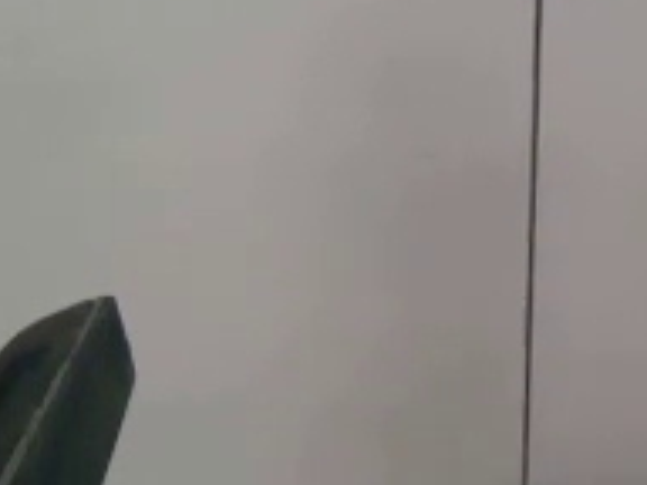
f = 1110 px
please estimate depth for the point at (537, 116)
57 centimetres.
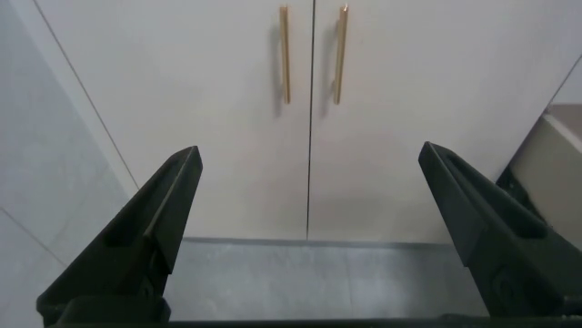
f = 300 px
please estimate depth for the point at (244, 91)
50 centimetres.
